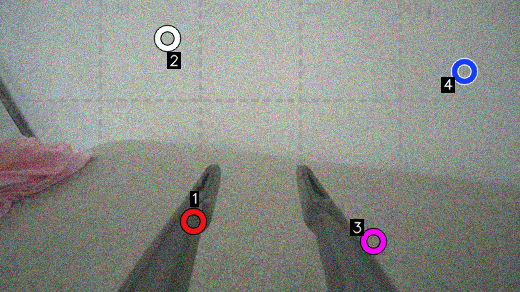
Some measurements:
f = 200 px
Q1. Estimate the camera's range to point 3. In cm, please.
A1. 16.6

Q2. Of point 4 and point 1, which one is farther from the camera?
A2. point 4

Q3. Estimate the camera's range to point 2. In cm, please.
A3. 46.5

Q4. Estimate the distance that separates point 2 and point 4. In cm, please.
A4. 56.3

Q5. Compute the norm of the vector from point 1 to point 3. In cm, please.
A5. 15.9

